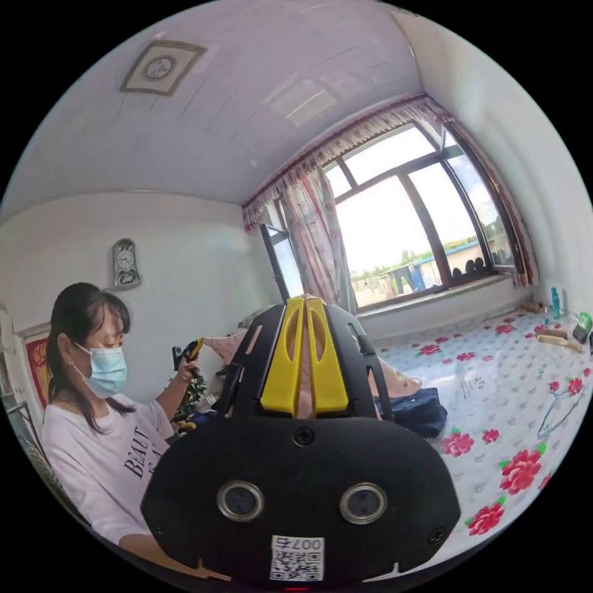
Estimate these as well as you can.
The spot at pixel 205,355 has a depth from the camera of 1.90 m.
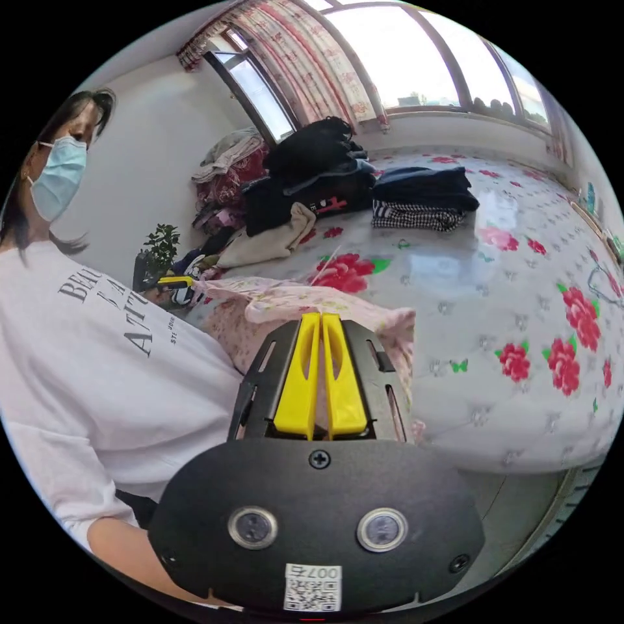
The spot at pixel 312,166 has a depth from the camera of 0.62 m.
